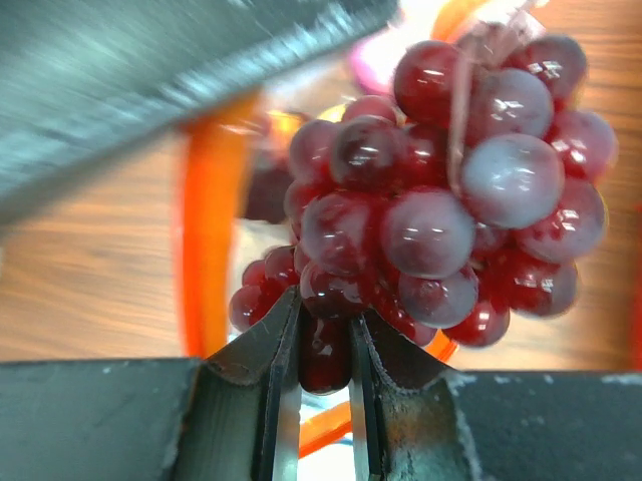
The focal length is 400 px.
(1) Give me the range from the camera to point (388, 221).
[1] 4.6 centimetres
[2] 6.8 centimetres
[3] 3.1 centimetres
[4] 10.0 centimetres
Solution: [4]
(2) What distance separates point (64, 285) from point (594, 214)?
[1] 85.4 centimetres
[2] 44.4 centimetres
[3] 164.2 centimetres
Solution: [2]
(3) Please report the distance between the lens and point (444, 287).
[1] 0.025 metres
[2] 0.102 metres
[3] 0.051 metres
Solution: [2]
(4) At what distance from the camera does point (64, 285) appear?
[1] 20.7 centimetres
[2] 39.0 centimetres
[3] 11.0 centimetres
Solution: [2]
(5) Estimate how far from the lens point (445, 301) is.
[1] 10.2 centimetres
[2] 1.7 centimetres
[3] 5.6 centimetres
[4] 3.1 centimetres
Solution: [1]
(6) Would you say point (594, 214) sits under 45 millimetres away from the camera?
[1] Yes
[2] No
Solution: [2]
